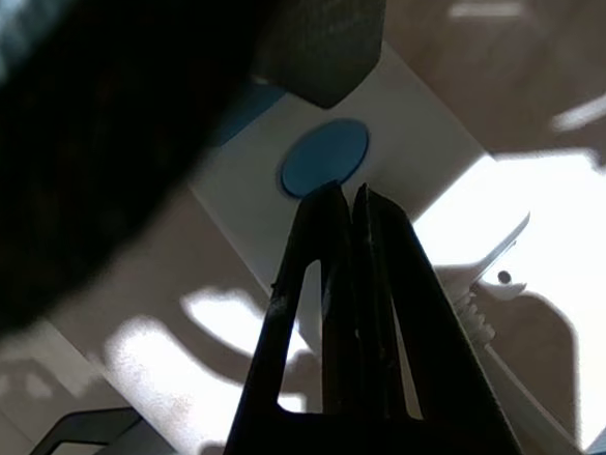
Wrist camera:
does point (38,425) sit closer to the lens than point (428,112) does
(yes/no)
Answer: no
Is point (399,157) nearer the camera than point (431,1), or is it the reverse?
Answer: point (399,157)
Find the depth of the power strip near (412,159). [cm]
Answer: 13.6 cm
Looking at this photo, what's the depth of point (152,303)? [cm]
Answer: 16.8 cm
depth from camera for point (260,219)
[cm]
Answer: 15.0 cm
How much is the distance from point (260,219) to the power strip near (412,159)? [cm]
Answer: 3.6 cm
